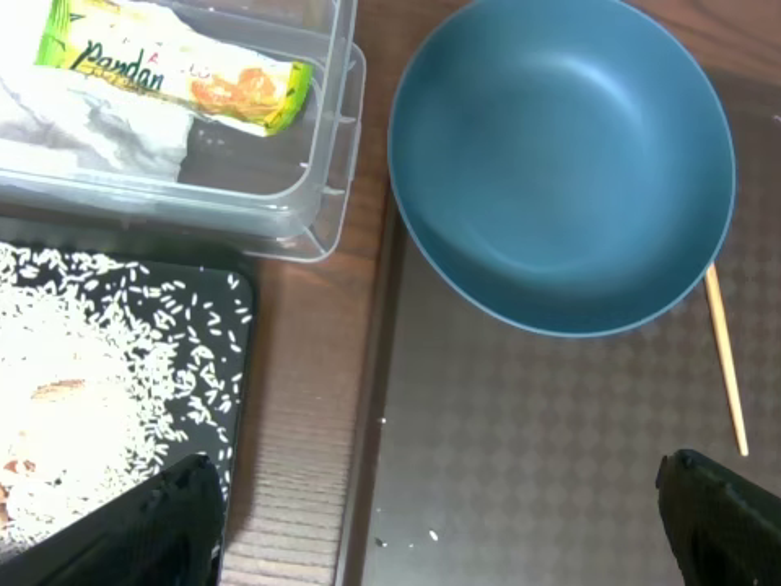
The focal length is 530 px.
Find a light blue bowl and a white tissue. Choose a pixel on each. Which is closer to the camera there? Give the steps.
Light blue bowl: pixel (565, 165), depth ≈ 34.1 cm
White tissue: pixel (33, 119), depth ≈ 26.9 cm
Depths: 26.9 < 34.1
Answer: white tissue
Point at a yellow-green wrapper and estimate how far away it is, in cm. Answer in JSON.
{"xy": [124, 41], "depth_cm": 28.7}
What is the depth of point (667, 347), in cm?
34.0
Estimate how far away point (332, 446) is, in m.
0.302
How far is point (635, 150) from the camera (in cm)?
34.2
